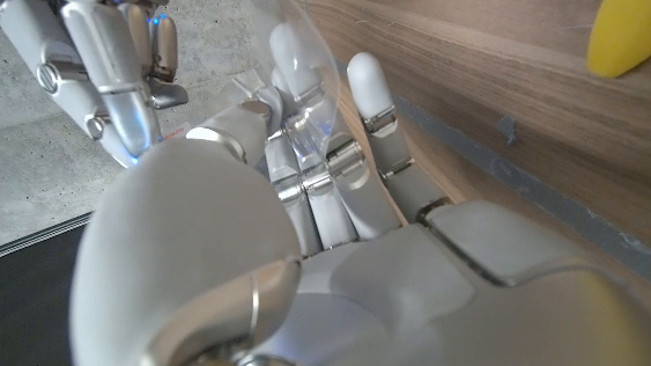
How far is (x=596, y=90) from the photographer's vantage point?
0.16 meters

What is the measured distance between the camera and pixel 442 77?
24.7 centimetres

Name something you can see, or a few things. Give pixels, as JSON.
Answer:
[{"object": "clear film", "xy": [312, 79]}, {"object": "yellow toy banana", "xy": [637, 21]}]

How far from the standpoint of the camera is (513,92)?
19.4 cm

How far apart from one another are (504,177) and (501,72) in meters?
0.07

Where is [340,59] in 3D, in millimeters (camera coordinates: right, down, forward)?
(22, -180, 413)

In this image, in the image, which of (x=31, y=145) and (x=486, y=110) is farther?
(x=31, y=145)

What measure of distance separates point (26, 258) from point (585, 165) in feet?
3.12

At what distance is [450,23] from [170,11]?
0.62 metres

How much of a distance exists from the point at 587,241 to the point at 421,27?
0.663ft

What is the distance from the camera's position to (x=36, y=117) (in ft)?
1.83

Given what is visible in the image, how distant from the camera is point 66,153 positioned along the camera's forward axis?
618 millimetres

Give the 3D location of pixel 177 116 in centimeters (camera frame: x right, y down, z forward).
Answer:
(-41.2, -16.9, 68.6)

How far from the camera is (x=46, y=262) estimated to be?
53.7 centimetres

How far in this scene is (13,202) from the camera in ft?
2.04

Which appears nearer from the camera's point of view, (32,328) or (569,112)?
(569,112)

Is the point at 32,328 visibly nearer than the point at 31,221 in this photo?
Yes

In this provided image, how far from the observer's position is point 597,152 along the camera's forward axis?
6.40 inches
